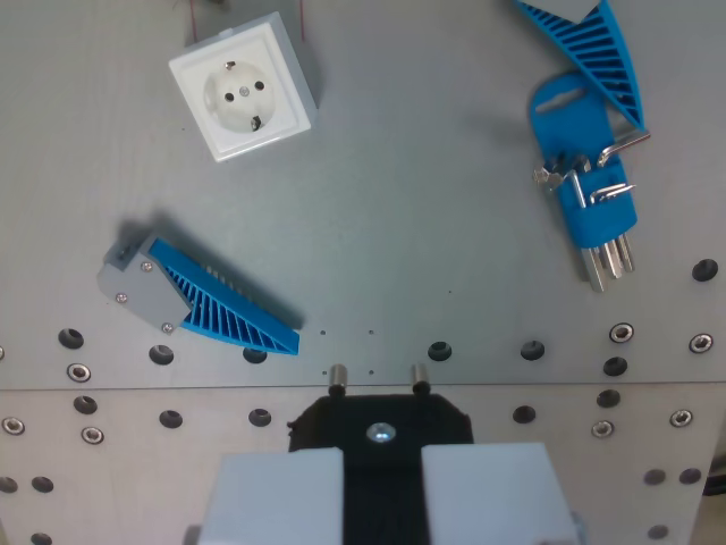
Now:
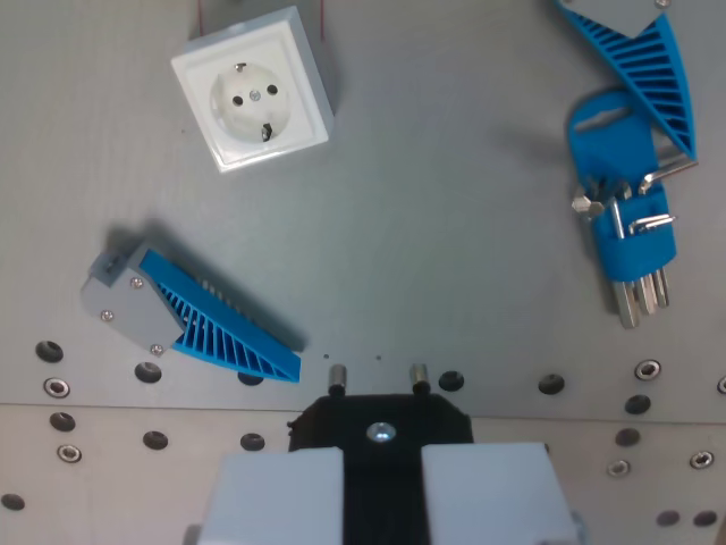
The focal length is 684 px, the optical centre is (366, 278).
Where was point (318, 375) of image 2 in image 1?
[315, 350]
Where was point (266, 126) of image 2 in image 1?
[255, 118]
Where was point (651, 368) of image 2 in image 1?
[625, 331]
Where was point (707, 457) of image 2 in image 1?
[686, 415]
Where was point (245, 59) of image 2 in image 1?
[233, 58]
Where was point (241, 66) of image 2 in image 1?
[230, 64]
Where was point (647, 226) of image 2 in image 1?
[607, 195]
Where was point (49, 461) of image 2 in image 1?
[74, 444]
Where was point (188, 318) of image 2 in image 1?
[195, 299]
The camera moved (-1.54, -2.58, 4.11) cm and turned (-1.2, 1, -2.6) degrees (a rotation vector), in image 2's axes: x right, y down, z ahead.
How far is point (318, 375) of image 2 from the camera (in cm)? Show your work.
In image 1: (315, 350)
Lens distortion: small
Corrected for the turn = (315, 350) rotated by (1.2, -1, 2.6) degrees = (300, 333)
Disparity in y = 333 - 375 = -42 px
Pixels from centre = 333 - 278 = 55 px
Depth = (focal length · move down - pixels from centre · move ahead) / disparity = (684 · (-2.58) - 55 · 4.11) / (-42) = (-1764.72 - 226.05) / (-42) = -1990.77 / (-42) = 47.4 cm
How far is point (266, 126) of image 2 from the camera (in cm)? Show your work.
In image 1: (255, 118)
Lens distortion: small
Corrected for the turn = (255, 118) rotated by (1.2, -1, 2.6) degrees = (250, 97)
Disparity in y = 97 - 126 = -29 px
Pixels from centre = 97 - 278 = -181 px
Depth = (focal length · move down - pixels from centre · move ahead) / disparity = (684 · (-2.58) - (-181) · 4.11) / (-29) = (-1764.72 - (-743.91)) / (-29) = -1020.81 / (-29) = 35.2 cm
